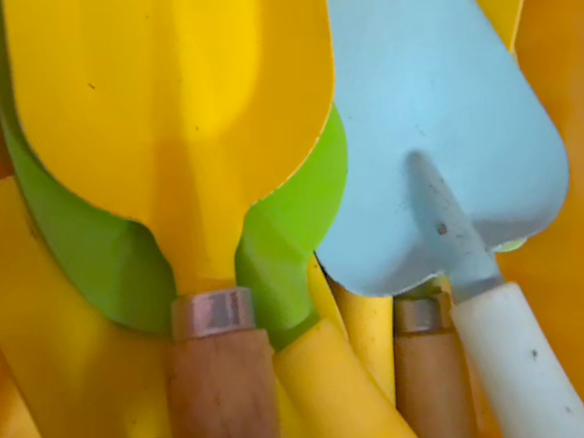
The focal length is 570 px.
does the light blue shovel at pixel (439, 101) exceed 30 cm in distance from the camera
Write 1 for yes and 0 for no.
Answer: 0
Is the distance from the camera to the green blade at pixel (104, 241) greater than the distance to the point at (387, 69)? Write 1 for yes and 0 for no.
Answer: 0
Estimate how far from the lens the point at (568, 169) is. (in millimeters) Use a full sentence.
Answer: The point at (568, 169) appears at a camera distance of 152 mm.
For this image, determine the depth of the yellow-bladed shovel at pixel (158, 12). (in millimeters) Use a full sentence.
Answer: In camera coordinates, the yellow-bladed shovel at pixel (158, 12) has a depth of 119 mm.
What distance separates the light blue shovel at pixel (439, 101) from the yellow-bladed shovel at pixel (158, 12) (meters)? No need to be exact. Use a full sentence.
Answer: The yellow-bladed shovel at pixel (158, 12) lies at a distance from the light blue shovel at pixel (439, 101) of about 0.07 m.
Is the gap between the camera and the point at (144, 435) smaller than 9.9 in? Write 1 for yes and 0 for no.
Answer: 1
